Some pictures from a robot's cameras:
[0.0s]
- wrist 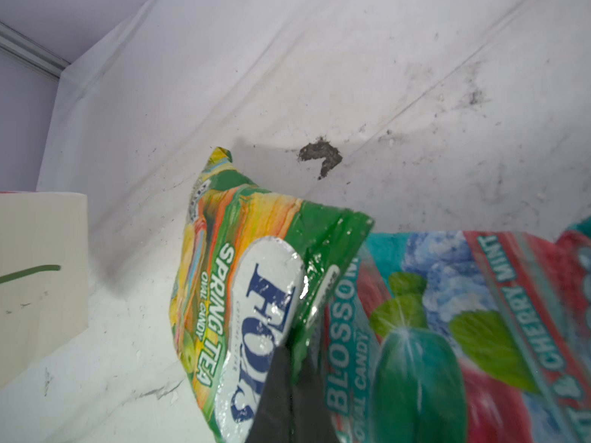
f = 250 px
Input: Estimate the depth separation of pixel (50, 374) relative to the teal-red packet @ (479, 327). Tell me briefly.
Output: By about 21.0cm.
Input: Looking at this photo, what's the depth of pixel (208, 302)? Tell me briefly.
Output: It's roughly 12.1cm from the lens.
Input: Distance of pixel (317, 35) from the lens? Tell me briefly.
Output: 19.1cm from the camera.
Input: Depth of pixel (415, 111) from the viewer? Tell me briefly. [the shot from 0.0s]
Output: 14.9cm or so.
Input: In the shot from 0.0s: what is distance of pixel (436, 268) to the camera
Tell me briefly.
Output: That's 9.1cm.
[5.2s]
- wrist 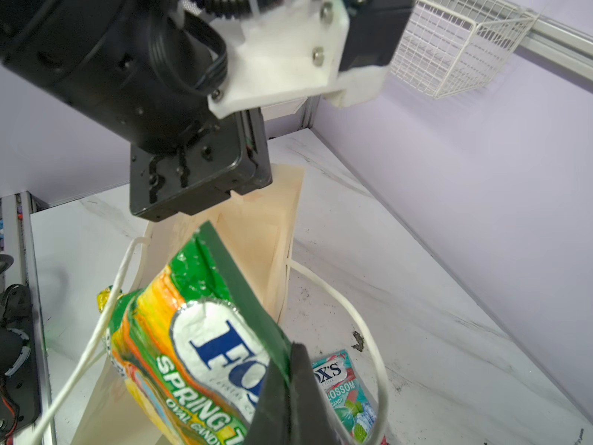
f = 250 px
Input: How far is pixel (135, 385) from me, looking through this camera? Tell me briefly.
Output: Its depth is about 10.4cm.
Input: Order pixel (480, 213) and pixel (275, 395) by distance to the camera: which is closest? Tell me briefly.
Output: Pixel (275, 395).
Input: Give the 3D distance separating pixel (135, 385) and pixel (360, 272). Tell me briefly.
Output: ~48.0cm
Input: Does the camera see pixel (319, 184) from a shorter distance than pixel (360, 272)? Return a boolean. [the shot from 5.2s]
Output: false
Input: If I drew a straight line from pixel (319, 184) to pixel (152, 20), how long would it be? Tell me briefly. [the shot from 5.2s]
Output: 58.6cm or so.
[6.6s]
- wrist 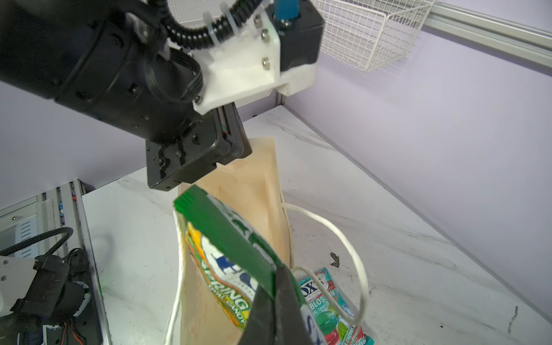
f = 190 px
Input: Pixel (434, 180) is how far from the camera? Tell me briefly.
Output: I'd say 49.2cm.
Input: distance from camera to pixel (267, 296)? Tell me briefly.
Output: 7.3cm.
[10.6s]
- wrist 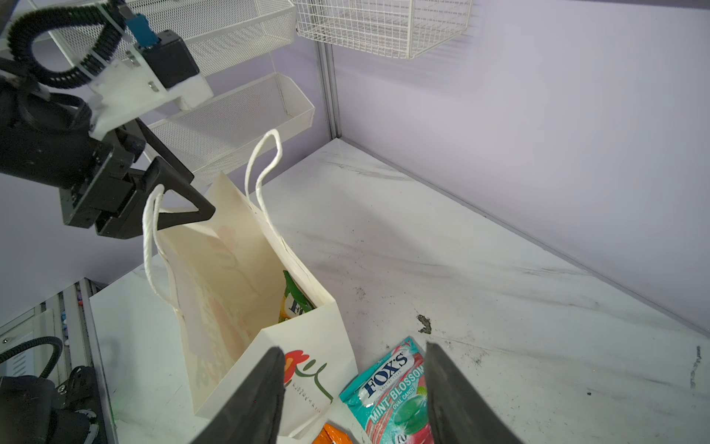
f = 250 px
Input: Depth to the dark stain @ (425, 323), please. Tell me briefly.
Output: Roughly 42.4cm from the viewpoint.
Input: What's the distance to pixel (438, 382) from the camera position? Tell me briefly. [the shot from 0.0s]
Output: 8.3cm from the camera.
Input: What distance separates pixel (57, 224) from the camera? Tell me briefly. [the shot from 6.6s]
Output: About 47.1cm from the camera.
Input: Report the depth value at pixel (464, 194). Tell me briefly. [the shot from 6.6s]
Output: It's about 45.3cm away.
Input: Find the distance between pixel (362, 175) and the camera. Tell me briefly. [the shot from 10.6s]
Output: Depth: 68.2cm.
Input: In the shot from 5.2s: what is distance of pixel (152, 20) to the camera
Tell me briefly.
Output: Around 8.5cm.
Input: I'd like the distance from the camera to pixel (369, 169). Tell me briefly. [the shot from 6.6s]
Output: 63.9cm, roughly.
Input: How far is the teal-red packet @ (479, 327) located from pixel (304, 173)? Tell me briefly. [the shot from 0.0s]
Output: Looks like 12.4cm.
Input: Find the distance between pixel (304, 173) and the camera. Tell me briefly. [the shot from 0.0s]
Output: I'd say 17.6cm.
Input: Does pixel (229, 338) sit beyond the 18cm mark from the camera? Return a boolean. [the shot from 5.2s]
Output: false
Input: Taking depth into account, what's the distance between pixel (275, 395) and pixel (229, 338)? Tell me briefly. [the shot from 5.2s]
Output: Estimated: 2.3cm.
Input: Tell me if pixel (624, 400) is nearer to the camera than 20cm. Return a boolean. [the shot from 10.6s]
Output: false
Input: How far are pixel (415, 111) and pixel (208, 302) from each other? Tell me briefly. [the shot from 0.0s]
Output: Around 15.0cm.
